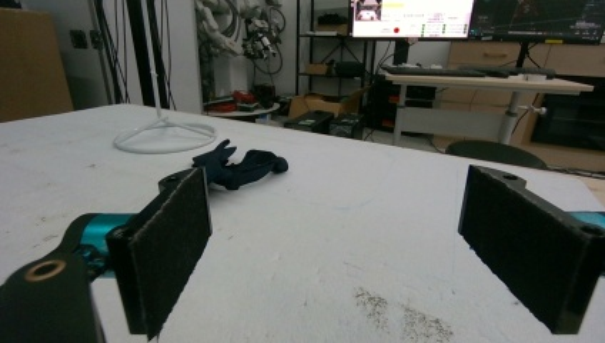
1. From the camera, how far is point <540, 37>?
146.7 cm
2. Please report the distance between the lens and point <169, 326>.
15.5 cm
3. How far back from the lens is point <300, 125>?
169.7 cm
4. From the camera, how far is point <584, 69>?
165.5 cm
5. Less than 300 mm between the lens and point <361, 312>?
yes
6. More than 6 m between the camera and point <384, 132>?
no
